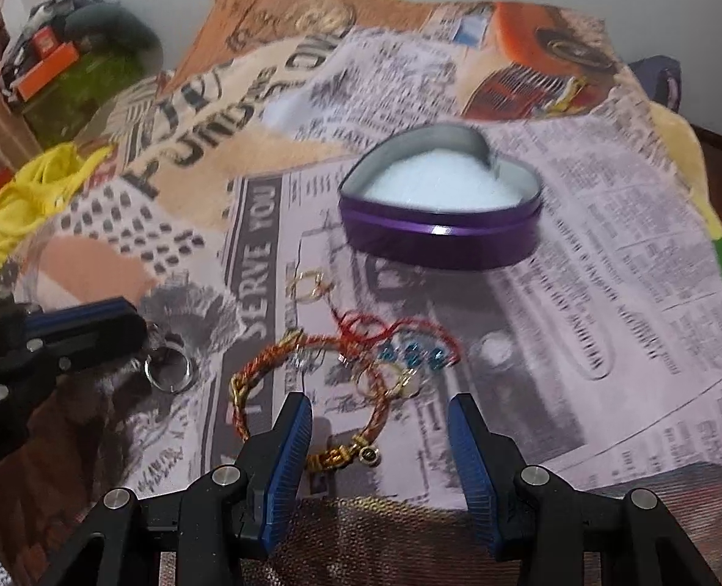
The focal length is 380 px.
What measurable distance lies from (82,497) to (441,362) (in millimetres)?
158

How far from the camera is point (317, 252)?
0.198m

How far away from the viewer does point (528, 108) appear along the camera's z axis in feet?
0.892

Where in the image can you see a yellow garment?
(15, 213)

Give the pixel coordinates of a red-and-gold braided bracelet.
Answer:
(290,372)

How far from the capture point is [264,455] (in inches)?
3.35

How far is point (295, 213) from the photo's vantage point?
0.730 ft

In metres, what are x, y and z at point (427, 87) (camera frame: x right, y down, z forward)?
(0.052, -0.169, 0.273)

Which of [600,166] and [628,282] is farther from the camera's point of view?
[600,166]

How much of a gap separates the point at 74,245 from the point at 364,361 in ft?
0.640

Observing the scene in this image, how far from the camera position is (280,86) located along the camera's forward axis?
0.314m

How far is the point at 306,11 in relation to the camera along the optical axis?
1.573 feet

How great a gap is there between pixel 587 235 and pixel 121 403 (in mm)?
240

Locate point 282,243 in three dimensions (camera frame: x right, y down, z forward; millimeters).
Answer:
(-44, -27, 206)

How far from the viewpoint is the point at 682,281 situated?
15.0 cm

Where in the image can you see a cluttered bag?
(76, 61)

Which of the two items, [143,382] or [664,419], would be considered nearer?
[664,419]

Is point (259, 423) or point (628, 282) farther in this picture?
point (628, 282)

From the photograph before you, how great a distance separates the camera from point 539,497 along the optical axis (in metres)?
0.065

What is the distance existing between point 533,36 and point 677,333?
0.573 metres
